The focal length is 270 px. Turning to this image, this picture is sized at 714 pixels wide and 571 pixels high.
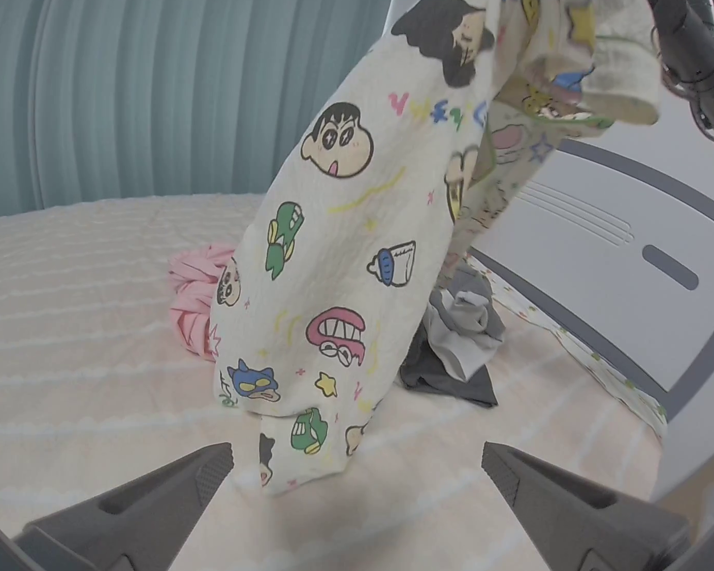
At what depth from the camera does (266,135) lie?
4.102 feet

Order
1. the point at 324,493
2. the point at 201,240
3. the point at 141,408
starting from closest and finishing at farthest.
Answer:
the point at 324,493 < the point at 141,408 < the point at 201,240

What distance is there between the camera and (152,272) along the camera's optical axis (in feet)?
1.434

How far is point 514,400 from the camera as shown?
330mm

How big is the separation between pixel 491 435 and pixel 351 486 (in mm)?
184

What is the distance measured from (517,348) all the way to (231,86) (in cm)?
148.9

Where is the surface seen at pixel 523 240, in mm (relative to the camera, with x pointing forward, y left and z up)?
(733, -502, 147)

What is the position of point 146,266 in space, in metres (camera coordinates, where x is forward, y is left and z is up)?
(0.453, 0.422, 0.047)

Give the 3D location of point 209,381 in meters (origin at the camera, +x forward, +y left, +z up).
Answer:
(0.267, 0.169, -0.106)

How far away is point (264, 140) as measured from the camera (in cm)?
125.7

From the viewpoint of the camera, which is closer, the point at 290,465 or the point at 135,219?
the point at 290,465

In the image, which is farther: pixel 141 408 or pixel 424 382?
pixel 424 382

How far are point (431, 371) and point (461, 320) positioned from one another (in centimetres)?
11.8

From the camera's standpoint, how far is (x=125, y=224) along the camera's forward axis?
2.032 ft

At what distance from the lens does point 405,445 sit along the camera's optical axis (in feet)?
0.811

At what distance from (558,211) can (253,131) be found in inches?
52.78

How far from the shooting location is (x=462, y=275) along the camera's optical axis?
445 millimetres

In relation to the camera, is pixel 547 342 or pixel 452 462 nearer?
pixel 452 462

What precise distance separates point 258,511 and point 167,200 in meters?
1.069

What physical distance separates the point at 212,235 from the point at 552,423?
0.799 m

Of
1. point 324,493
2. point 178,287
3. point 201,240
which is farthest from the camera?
point 201,240

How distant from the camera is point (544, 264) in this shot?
2.225 ft

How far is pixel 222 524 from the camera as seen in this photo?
0.146 m
